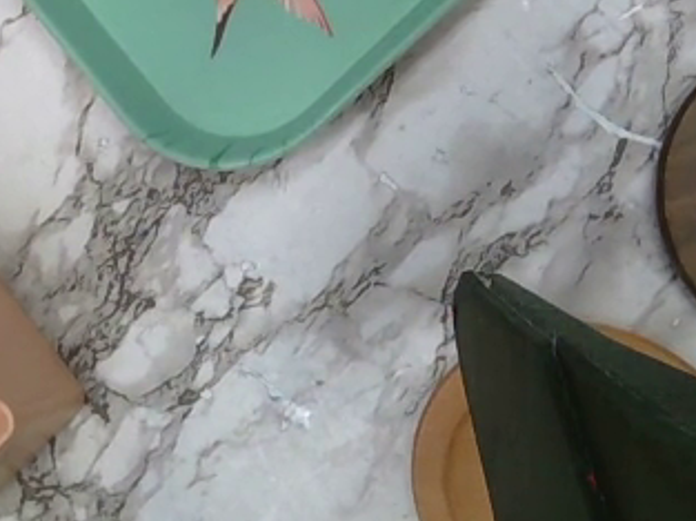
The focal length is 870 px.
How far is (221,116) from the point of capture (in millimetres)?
273

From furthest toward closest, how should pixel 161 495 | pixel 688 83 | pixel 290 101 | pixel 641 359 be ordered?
pixel 161 495 > pixel 290 101 > pixel 688 83 > pixel 641 359

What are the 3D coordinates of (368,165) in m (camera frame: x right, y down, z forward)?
(0.006, -0.029, 0.267)

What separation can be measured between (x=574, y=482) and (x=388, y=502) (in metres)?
0.17

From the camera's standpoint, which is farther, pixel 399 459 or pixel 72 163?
pixel 72 163

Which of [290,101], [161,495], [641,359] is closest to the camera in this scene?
[641,359]

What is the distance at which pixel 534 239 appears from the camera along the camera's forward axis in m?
0.26

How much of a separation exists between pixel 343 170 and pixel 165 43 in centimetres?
7.3

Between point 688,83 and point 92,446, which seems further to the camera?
point 92,446

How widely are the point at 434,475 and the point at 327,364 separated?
1.75 inches

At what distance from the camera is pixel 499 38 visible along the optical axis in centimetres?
25.7

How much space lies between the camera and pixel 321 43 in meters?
0.27

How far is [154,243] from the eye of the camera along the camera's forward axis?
285 millimetres

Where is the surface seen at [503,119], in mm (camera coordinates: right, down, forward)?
(45, -41, 257)

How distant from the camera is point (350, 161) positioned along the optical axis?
268 millimetres

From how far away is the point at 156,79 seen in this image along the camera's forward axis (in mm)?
278

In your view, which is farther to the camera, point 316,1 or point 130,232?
point 130,232

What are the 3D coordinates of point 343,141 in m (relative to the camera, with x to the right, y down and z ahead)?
(-0.002, -0.037, 0.268)

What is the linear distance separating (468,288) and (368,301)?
0.12 metres

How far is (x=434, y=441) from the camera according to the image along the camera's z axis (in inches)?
10.25

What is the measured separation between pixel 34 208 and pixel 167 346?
69mm

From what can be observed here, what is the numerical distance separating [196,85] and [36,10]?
0.06 meters

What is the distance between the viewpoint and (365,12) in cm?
26.1
